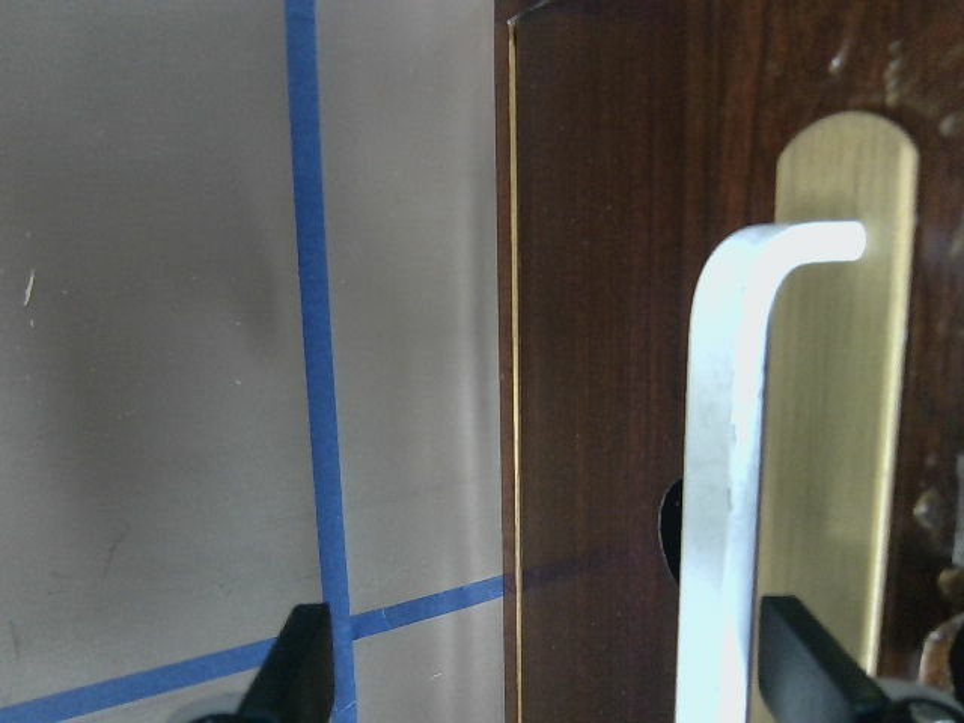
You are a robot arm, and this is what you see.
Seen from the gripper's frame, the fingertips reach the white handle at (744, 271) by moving 3.3 centimeters right, 7.7 centimeters up and 2.9 centimeters back.
